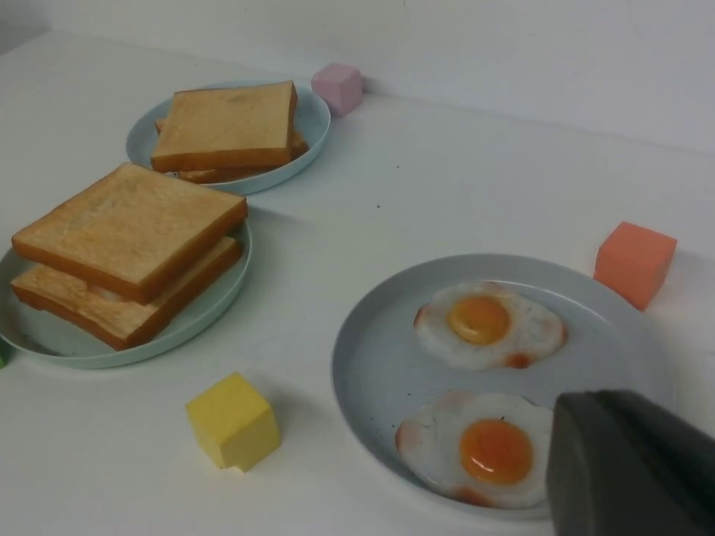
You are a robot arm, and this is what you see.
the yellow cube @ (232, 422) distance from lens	13.7 in.
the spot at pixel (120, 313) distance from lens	17.3 in.
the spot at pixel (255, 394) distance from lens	14.2 in.
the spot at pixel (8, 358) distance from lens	17.4 in.
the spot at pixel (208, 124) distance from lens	23.0 in.
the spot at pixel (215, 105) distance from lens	24.0 in.
